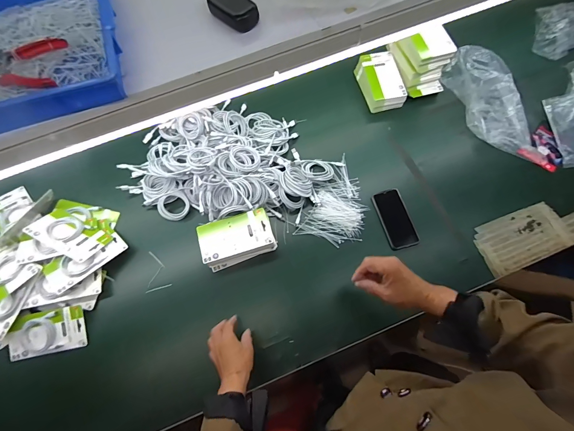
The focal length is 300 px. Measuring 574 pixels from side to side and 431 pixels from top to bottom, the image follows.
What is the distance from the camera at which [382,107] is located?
0.905 metres

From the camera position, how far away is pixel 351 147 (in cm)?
96.7

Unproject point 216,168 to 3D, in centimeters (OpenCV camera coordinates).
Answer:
(-19.1, -12.6, 80.5)

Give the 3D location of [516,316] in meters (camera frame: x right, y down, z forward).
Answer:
(0.333, 0.147, 0.434)

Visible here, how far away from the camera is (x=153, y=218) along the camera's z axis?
0.829 metres

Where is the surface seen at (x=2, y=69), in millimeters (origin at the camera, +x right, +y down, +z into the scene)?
(-413, -212, 434)

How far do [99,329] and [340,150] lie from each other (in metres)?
0.862

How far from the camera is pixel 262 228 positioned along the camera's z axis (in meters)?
0.758

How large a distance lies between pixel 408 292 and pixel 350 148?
1.903ft

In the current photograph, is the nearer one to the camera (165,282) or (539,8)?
(165,282)

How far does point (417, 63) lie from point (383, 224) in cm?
46.0

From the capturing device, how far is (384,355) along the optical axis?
1.133 m

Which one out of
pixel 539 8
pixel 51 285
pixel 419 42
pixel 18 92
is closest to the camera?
pixel 18 92

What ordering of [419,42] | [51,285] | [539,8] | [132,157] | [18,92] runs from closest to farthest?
[18,92] < [51,285] < [419,42] < [132,157] < [539,8]

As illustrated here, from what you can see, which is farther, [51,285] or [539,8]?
[539,8]

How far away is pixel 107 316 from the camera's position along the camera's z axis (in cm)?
77.9

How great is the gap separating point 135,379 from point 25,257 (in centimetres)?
42.3

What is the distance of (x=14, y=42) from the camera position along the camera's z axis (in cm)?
47.1

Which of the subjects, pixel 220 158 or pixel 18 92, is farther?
pixel 220 158

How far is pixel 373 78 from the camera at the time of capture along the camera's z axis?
910 mm

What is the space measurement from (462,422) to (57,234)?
880mm

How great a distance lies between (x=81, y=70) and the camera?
446 millimetres

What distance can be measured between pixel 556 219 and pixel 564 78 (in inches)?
18.37
